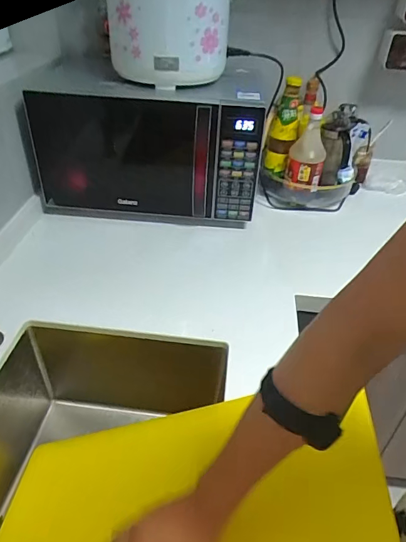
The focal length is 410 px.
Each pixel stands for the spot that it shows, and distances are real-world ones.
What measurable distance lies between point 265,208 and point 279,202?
4.0 cm

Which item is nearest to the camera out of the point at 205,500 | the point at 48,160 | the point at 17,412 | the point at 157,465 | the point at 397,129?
the point at 205,500

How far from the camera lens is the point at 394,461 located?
1240 mm

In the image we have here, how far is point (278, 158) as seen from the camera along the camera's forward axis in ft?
3.341

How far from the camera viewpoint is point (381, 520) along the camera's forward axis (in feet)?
1.343

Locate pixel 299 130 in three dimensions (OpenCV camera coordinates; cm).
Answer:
(24.0, -35.2, 101.8)

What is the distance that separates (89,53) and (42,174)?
1.458ft

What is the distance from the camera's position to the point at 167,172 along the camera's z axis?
93.7 cm

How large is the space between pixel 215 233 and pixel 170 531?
2.234 ft

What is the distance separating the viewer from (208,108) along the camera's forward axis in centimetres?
79.0

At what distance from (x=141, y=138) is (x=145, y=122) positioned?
1.69 inches

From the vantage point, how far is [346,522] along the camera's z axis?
0.418m

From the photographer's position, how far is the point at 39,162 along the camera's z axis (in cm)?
88.6

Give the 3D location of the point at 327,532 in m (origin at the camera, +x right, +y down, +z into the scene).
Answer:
(0.129, 0.269, 0.419)

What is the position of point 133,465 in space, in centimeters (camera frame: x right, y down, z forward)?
(-9.8, 27.4, 57.5)

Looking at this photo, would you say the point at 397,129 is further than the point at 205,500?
Yes

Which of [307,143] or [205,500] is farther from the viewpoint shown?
[307,143]

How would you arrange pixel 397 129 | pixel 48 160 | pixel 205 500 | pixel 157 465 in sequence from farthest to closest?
pixel 397 129 → pixel 48 160 → pixel 157 465 → pixel 205 500

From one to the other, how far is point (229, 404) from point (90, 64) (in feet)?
3.104

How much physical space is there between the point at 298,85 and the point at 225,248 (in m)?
0.421

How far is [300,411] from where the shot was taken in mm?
348

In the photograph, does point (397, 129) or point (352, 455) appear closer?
point (352, 455)

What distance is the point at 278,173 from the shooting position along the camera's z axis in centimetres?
103.2
